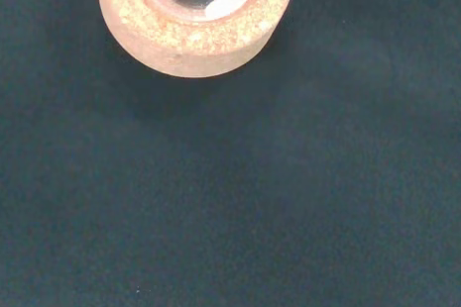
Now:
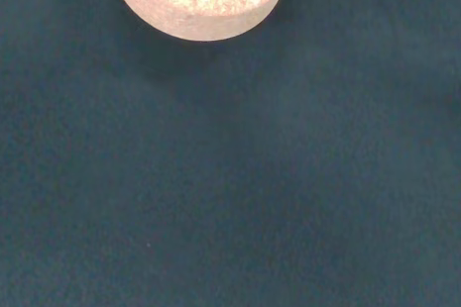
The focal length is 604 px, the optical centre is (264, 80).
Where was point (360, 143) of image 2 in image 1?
[357, 179]
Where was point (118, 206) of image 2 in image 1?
[107, 251]
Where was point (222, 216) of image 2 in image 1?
[214, 259]
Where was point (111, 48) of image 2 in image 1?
[101, 87]
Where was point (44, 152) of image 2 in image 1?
[31, 196]
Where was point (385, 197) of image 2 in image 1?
[383, 236]
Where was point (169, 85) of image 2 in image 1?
[159, 124]
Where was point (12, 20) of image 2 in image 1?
[0, 61]
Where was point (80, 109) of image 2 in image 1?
[69, 151]
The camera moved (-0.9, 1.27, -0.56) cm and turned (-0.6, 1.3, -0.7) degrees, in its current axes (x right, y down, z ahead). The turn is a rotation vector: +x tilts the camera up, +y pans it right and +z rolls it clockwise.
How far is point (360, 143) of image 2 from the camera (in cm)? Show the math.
In image 1: (357, 179)
Lens distortion: small
Corrected for the turn = (357, 179) rotated by (0.6, -1.3, 0.7) degrees = (342, 173)
Shift in y = 173 - 143 = 30 px
Pixels from centre = 173 - 80 = 93 px
Depth = (focal length * move down - pixels from centre * move ahead) / shift = (604 * 1.27 - 93 * (-0.56)) / 30 = (767.08 - (-52.08)) / 30 = 819.16 / 30 = 27.3 cm
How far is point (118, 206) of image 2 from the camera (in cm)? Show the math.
In image 1: (107, 251)
Lens distortion: small
Corrected for the turn = (107, 251) rotated by (0.6, -1.3, 0.7) degrees = (91, 243)
Shift in y = 243 - 206 = 37 px
Pixels from centre = 243 - 80 = 163 px
Depth = (focal length * move down - pixels from centre * move ahead) / shift = (604 * 1.27 - 163 * (-0.56)) / 37 = (767.08 - (-91.28)) / 37 = 858.36 / 37 = 23.2 cm
